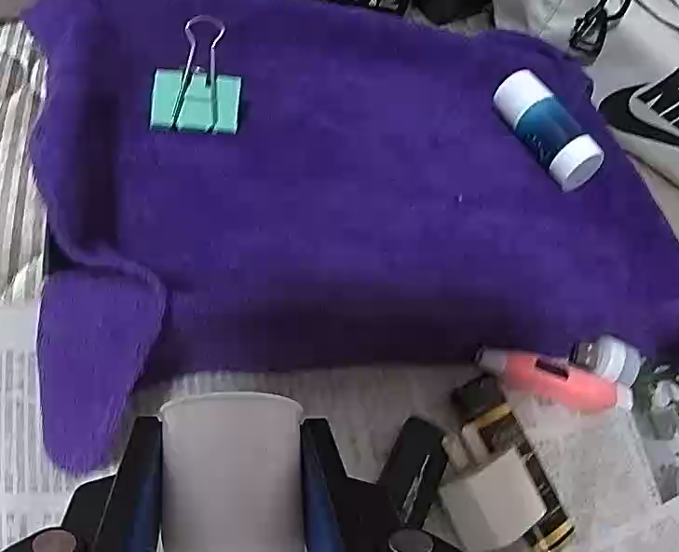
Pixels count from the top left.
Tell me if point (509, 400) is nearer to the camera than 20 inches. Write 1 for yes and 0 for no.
1
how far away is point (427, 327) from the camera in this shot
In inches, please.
~8.1 inches
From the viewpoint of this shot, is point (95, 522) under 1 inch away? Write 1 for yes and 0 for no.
0
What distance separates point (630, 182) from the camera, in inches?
~13.1 inches
